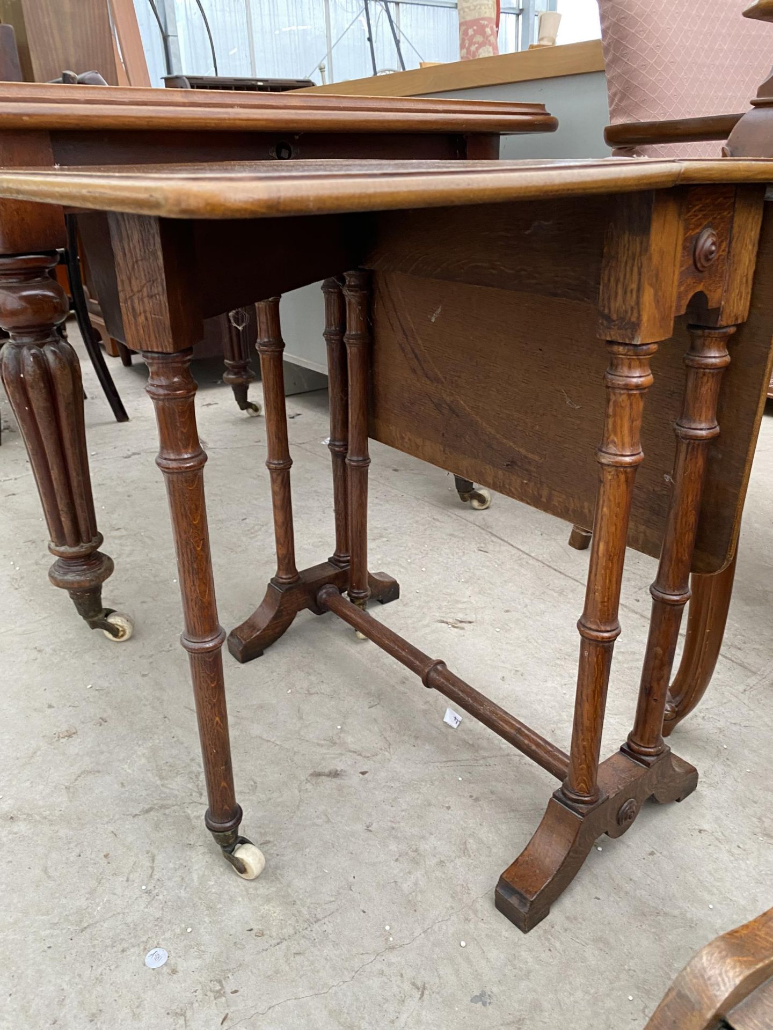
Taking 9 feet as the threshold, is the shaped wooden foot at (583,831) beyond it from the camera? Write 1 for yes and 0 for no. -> 0
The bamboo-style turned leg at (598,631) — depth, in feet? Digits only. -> 3.8
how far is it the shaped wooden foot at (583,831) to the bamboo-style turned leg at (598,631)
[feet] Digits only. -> 0.8
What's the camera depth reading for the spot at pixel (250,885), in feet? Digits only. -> 4.1
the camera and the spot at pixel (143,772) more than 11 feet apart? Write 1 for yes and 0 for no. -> 0
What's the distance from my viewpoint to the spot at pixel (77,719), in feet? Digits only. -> 5.0
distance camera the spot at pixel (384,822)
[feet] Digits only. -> 4.4
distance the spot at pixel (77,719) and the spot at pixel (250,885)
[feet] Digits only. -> 1.3
